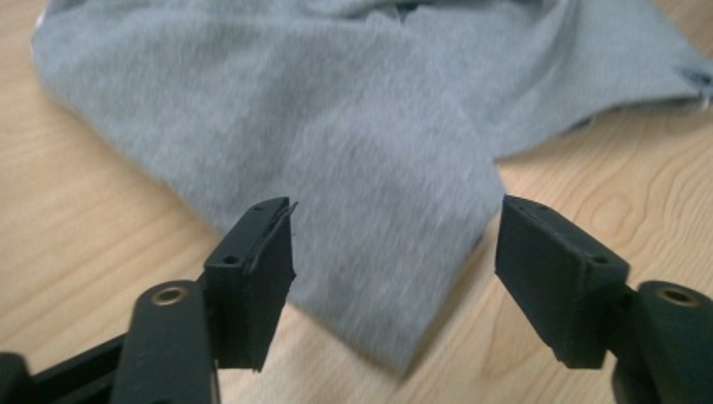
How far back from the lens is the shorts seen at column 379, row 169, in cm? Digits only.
14.6
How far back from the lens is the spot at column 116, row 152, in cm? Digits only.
17.7
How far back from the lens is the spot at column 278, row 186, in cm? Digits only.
14.4
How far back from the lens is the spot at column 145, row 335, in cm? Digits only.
5.6
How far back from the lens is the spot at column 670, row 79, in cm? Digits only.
16.8
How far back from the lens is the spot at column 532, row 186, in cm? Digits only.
16.1
